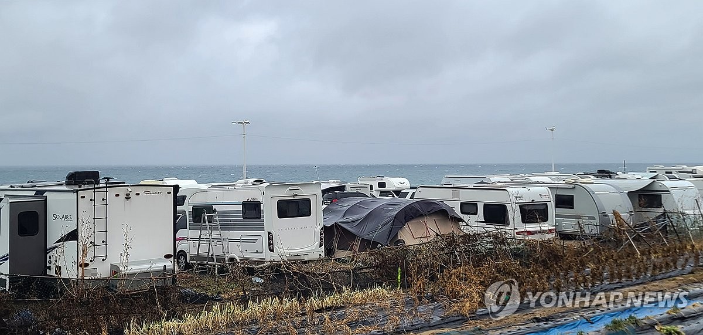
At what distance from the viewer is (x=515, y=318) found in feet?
24.5

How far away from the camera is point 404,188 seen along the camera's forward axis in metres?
27.0

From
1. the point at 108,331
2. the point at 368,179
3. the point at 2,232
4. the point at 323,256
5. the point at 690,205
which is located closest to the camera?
the point at 108,331

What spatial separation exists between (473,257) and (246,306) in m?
3.81

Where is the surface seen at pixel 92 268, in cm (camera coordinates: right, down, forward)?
(-472, 184, 1005)

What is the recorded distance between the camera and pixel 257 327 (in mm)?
7516

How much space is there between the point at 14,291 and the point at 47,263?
1.75 metres

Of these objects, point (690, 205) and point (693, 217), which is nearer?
point (693, 217)

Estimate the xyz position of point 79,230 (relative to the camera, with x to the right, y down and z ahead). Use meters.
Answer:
(-4.88, 1.13, 9.93)

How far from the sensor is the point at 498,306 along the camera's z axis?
7883mm

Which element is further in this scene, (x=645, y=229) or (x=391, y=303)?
(x=645, y=229)

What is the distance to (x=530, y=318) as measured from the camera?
294 inches

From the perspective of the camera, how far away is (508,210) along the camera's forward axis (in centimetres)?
1634

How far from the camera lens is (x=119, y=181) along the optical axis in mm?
11609

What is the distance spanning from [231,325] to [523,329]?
3.93m

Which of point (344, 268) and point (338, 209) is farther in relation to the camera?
point (338, 209)

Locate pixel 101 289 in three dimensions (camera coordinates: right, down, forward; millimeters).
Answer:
(-3359, 1638, 7426)

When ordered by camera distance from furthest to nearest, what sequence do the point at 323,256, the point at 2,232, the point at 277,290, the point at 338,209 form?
the point at 338,209 → the point at 323,256 → the point at 2,232 → the point at 277,290

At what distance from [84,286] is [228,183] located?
446 inches

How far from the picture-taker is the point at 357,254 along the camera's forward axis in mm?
9641

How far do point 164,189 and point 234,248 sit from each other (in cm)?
357

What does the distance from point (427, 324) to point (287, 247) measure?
6.43 meters

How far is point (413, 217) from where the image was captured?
46.2 feet
